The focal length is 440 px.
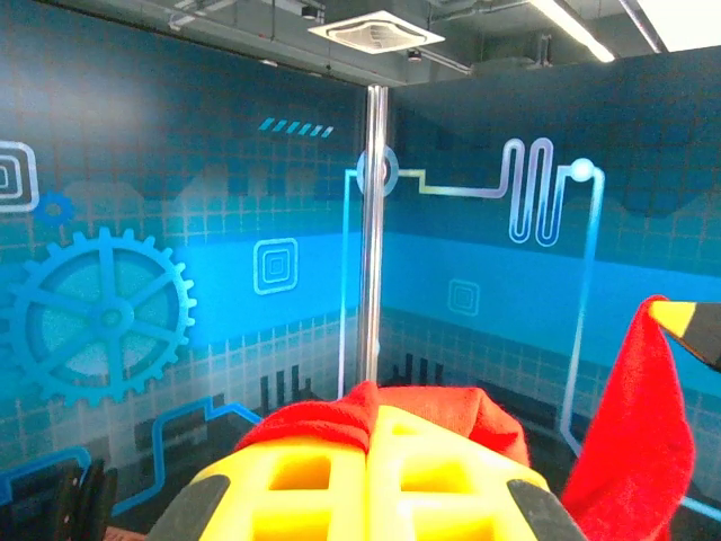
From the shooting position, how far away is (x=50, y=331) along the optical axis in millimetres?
632

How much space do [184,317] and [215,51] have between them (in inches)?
18.38

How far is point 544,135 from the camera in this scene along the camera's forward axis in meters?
0.812

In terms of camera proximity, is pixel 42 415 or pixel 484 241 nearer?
pixel 42 415

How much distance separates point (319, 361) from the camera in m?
1.061

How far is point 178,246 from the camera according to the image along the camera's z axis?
0.757 m

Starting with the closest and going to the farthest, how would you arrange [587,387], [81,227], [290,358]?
[81,227] → [587,387] → [290,358]

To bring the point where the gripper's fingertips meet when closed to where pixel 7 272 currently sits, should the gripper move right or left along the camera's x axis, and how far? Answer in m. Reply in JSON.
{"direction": "left", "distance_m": 0.477}

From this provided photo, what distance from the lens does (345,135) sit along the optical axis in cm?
100.1

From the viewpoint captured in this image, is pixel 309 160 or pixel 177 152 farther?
pixel 309 160

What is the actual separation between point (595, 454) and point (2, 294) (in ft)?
2.412

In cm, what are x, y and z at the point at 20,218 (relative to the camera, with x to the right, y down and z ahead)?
(-45.8, -7.0, 58.5)

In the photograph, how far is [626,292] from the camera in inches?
29.62

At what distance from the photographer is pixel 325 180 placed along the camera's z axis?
98.0 centimetres

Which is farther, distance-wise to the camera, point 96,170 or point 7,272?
point 96,170

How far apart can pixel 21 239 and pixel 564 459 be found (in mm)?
995

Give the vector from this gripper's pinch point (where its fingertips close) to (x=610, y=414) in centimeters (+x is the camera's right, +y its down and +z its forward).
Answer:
(23.3, 10.1, 31.5)

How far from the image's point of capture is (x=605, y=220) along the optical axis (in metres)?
0.763

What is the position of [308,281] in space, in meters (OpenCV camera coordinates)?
(-0.118, 0.025, 0.992)

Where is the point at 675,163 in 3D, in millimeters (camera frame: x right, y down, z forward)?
(502, -169, 691)

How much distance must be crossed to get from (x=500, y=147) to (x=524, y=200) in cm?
11.7

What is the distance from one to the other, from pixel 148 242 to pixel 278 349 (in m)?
0.371

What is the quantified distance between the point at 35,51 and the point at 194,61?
22.3 cm

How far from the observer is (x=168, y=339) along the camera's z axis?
2.527 ft

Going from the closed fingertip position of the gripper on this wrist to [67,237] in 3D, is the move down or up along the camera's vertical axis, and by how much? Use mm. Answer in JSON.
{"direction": "up", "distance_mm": 82}

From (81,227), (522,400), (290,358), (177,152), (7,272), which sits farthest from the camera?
(290,358)

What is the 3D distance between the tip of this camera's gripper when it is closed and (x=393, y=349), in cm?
104.5
